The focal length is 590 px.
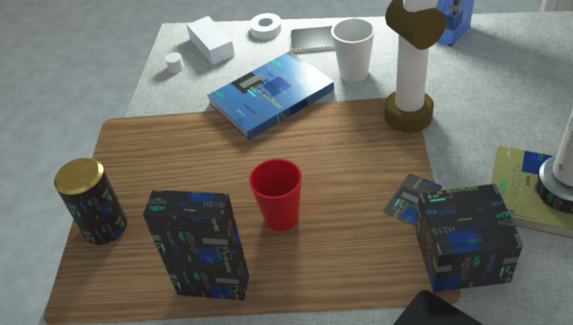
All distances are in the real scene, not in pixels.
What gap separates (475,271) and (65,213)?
62.51 inches

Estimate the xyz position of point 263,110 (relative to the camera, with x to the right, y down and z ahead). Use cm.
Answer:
(-3.9, -8.9, 100.0)

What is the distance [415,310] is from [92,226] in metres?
0.45

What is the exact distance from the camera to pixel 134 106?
107.1 cm

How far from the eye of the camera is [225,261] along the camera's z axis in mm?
709

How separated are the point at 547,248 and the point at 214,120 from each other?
56.1cm

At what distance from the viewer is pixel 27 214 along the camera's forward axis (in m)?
1.99

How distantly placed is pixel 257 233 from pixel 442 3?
0.54 m

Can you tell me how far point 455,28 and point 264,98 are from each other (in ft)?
1.24

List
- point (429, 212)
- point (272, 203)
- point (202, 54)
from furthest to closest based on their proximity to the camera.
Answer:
point (202, 54) → point (272, 203) → point (429, 212)

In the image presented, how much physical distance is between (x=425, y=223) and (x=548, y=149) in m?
0.29

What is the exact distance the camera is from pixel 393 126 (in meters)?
0.96

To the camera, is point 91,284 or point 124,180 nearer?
point 91,284

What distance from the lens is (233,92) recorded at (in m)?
1.04

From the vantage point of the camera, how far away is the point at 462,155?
2.998 ft

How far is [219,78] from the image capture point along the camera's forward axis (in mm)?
1105

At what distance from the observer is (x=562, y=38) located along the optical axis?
1.09 m

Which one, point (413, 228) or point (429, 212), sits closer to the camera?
point (429, 212)

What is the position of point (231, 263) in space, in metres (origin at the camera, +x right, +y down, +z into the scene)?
(-0.067, 0.121, 0.711)

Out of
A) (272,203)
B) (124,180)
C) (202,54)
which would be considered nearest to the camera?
(272,203)

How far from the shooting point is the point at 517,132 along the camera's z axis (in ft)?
3.07

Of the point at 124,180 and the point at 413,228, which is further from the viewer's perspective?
the point at 124,180

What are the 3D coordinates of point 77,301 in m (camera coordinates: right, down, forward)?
(-0.282, 0.188, 0.796)
